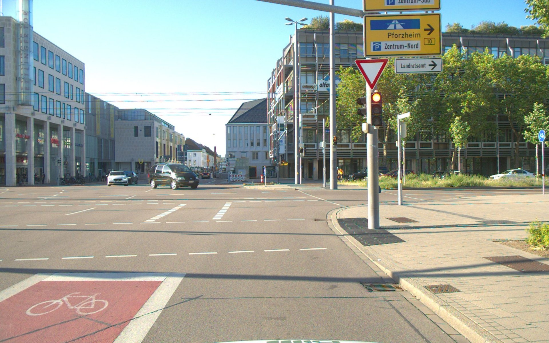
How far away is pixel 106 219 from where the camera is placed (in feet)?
45.5

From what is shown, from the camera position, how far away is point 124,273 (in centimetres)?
682

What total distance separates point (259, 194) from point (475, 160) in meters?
58.4

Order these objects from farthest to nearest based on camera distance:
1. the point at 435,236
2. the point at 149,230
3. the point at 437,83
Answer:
the point at 437,83 → the point at 149,230 → the point at 435,236

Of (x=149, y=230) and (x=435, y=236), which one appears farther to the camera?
(x=149, y=230)

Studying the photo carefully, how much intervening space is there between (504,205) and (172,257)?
14.1 m

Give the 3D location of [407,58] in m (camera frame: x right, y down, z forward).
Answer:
(3.17, -2.61, 11.46)

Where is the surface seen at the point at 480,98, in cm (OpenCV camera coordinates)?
(2495, -829, 5706)

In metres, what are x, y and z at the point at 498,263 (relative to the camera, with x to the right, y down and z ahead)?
(3.32, 1.37, 6.98)

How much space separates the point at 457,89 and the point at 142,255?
57.4 metres

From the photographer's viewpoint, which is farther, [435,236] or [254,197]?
[254,197]

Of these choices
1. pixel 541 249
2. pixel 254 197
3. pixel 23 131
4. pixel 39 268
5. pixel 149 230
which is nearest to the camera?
pixel 39 268

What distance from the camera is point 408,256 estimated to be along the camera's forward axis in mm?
7926

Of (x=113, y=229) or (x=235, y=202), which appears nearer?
(x=113, y=229)

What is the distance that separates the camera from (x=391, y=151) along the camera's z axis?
68.5m

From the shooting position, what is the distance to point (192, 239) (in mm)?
9977

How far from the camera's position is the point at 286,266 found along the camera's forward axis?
7311 millimetres

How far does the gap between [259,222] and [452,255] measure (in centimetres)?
627

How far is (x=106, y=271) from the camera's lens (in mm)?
6891

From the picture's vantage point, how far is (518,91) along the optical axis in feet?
201

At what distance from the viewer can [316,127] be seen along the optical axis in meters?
66.2

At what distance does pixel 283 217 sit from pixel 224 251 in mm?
5772

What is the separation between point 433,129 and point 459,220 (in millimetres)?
58792
